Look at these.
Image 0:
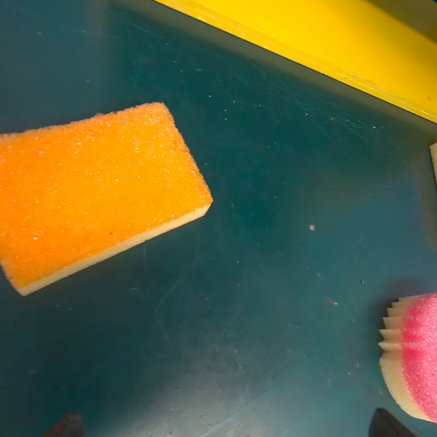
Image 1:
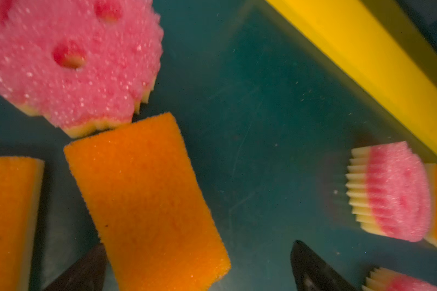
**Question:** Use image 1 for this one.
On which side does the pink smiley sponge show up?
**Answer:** right

